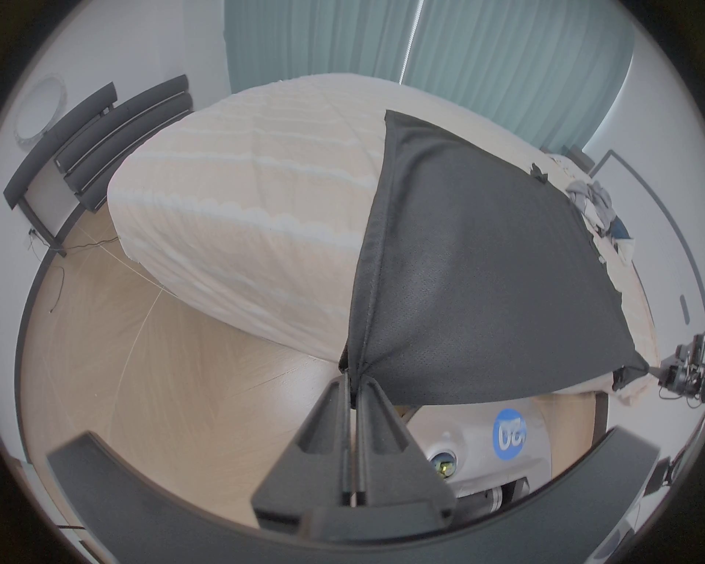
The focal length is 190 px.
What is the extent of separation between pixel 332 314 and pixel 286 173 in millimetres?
153

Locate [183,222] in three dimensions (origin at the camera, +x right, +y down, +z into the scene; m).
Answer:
(-0.176, -0.063, 0.154)

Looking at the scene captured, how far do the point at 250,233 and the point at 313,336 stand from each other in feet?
0.58

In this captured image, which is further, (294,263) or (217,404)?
(217,404)

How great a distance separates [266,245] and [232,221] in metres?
0.04

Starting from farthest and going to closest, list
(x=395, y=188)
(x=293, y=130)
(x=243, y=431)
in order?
(x=243, y=431) > (x=293, y=130) > (x=395, y=188)

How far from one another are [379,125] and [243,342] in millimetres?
608

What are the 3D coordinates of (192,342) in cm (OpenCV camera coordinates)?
(-47.5, 17.8, 45.2)

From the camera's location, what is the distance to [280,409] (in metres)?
0.42

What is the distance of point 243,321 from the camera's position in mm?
312

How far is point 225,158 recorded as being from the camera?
176mm

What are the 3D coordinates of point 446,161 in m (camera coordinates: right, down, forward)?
(0.123, -0.159, 0.209)

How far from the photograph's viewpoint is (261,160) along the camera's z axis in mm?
178

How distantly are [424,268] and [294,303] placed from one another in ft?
0.44

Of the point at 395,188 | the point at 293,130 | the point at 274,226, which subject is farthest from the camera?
the point at 293,130

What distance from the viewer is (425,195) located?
0.580ft

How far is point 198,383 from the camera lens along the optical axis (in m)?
0.41

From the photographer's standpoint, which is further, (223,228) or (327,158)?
(327,158)

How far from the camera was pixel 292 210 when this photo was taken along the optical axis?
0.15 m

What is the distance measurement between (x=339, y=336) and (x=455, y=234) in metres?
0.18

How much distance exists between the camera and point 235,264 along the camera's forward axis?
0.575ft

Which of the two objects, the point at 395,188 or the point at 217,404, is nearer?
the point at 395,188

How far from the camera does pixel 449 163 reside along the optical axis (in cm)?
20.8
